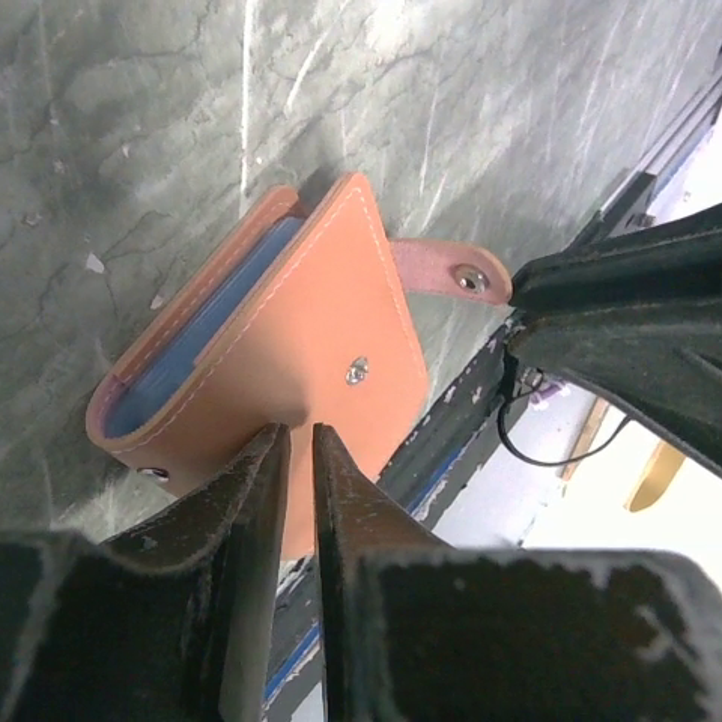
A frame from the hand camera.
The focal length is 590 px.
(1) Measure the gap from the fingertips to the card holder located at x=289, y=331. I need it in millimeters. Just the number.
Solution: 33
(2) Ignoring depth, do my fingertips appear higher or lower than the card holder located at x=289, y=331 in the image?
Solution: lower
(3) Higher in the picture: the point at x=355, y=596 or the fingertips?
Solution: the fingertips
